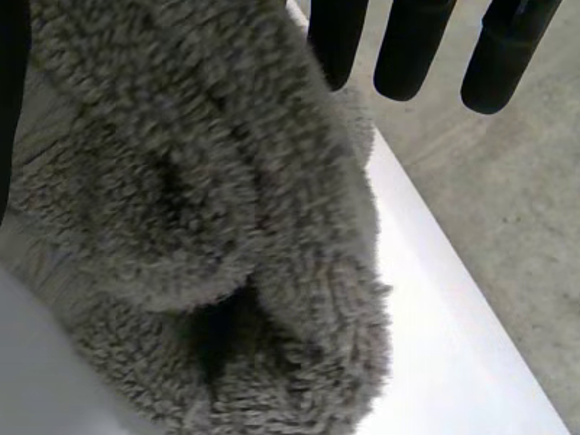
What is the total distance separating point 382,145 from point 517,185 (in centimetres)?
13.9

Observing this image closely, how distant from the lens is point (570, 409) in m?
0.518

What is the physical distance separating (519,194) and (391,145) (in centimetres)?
14.4

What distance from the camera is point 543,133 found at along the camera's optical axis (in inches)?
22.10

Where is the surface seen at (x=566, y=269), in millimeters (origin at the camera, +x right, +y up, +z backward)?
(252, -48, -536)

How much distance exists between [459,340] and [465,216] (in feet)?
0.754

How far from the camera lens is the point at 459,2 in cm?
61.8

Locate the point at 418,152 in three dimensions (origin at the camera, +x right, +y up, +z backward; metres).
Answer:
(0.136, 0.069, -0.622)

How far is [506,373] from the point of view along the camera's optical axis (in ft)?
1.460

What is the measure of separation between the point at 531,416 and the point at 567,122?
27.9 cm

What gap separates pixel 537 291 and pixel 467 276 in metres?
0.063

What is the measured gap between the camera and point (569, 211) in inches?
21.32

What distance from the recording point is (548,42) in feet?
1.870

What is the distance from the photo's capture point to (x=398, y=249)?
0.403 metres

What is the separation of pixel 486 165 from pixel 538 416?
0.247 m

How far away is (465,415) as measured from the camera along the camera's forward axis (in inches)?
12.00

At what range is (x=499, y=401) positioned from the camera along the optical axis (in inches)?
14.99

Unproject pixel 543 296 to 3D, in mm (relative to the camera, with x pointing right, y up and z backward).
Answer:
(234, -74, -542)
